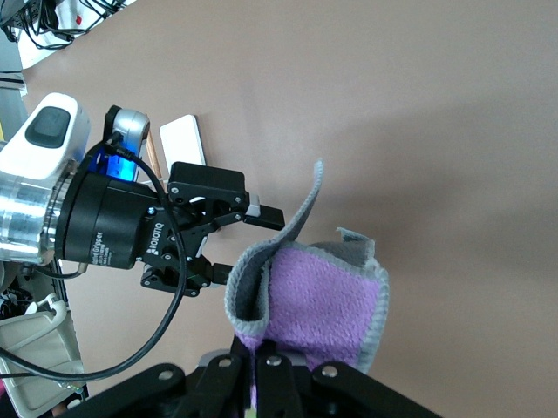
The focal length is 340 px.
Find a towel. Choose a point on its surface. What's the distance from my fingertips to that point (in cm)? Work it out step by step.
Where the fingertips would meet: pixel (258, 333), depth ≈ 16.4 cm
Towel: pixel (315, 300), depth ≈ 14.0 cm
Ahead = object depth − fingertip depth = 14.0 − 16.4 = -2.4 cm
Right of the fingertips ≈ 2.5 cm
Down from the fingertips ≈ -2.2 cm
Straight-line distance = √(ahead² + right² + down²) = √((-2.4)² + 2.5² + (-2.2)²) = 4.1 cm
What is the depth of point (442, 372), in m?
0.48
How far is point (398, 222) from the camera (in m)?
0.48
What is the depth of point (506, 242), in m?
0.41
